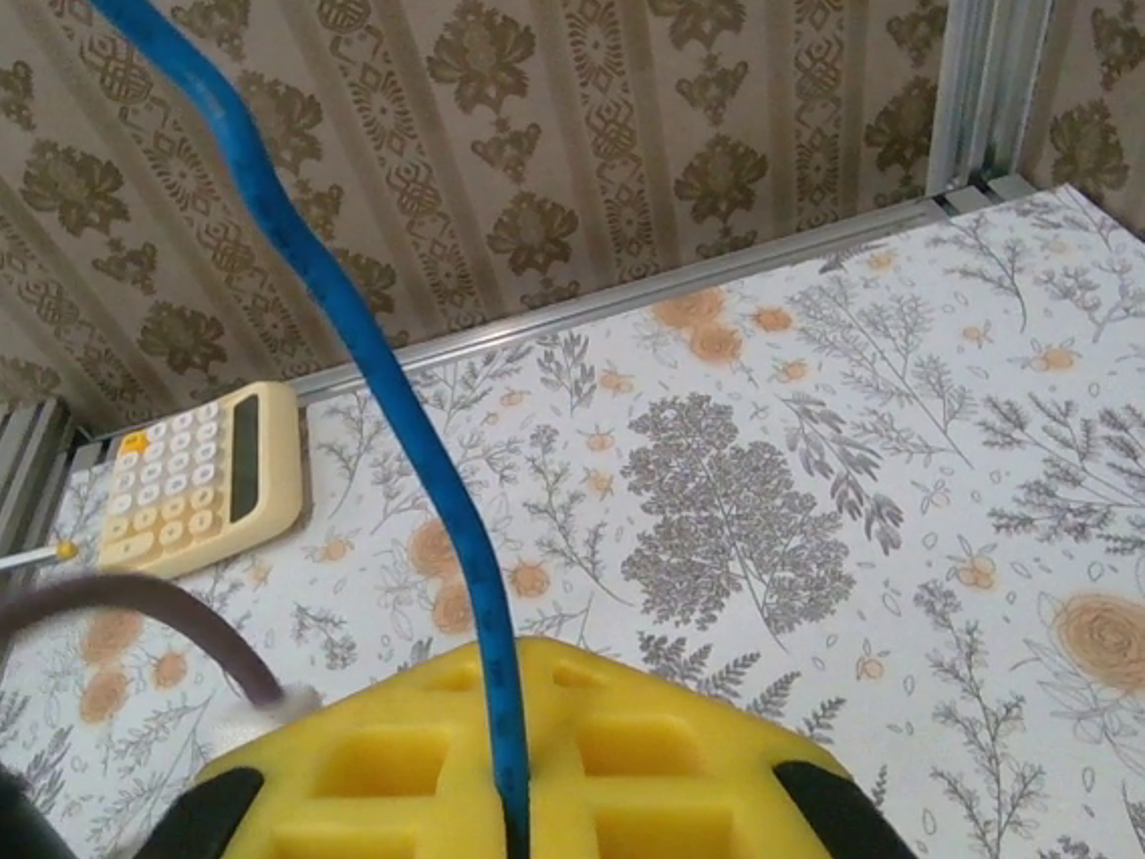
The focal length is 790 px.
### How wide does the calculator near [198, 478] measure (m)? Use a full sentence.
The calculator near [198, 478] is approximately 0.131 m in width.

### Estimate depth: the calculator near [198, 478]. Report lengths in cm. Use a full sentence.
In this image, the depth of the calculator near [198, 478] is roughly 48.7 cm.

